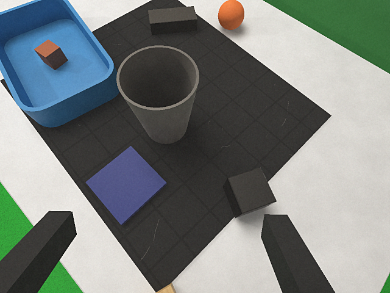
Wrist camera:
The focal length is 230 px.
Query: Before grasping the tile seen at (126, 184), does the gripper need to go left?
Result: yes
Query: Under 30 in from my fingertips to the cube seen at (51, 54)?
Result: yes
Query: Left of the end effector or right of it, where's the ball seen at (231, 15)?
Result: right
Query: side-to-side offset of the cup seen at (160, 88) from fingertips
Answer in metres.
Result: 0.036 m to the left
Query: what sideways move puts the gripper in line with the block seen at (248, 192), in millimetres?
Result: 76 mm to the right
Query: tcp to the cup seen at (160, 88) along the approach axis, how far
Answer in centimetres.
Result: 24.0 cm
